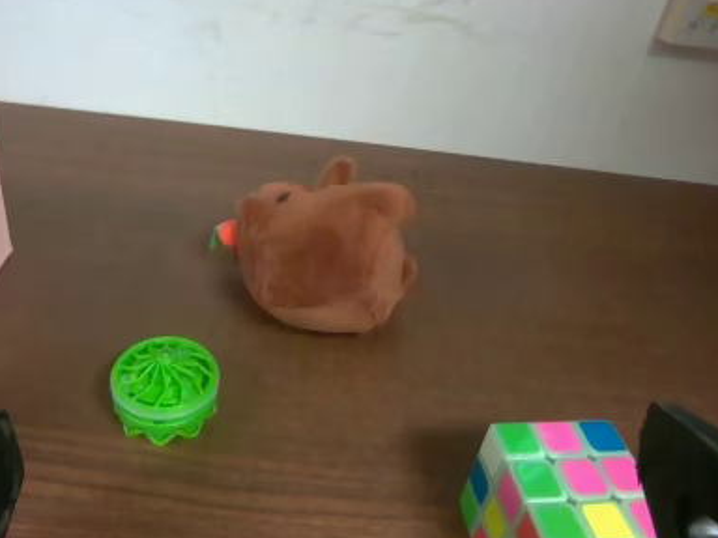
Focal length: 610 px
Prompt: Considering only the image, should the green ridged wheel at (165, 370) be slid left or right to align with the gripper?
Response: right

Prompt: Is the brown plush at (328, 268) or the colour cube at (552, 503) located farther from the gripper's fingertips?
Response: the brown plush

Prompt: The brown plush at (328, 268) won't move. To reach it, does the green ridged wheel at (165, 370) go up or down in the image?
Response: up

